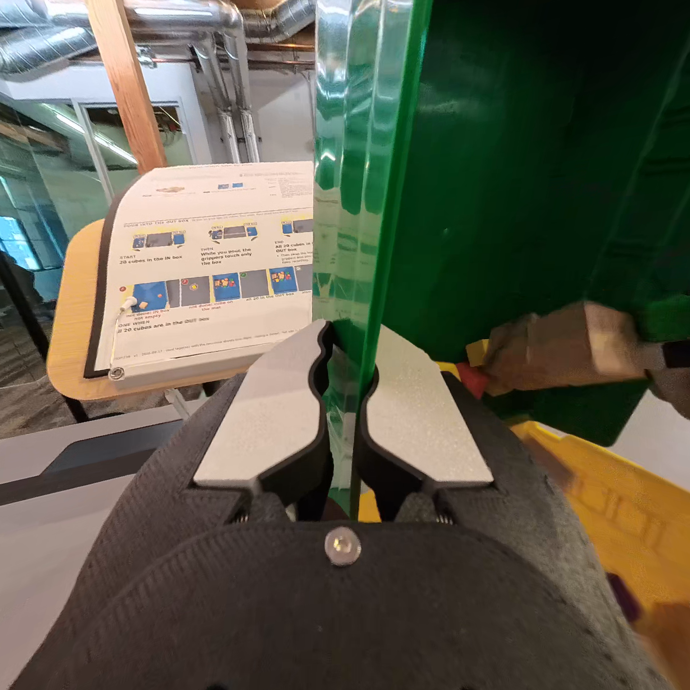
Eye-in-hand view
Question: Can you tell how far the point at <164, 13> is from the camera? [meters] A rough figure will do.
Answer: The camera is 2.04 m from the point at <164, 13>.

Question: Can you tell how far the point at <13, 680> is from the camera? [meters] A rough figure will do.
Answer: The camera is 0.21 m from the point at <13, 680>.

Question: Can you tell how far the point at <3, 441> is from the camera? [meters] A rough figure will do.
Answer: The camera is 0.50 m from the point at <3, 441>.

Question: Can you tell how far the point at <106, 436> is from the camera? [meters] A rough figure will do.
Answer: The camera is 0.49 m from the point at <106, 436>.

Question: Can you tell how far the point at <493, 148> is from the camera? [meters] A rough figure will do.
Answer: The camera is 0.18 m from the point at <493, 148>.

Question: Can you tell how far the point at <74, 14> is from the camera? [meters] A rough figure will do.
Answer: The camera is 1.94 m from the point at <74, 14>.

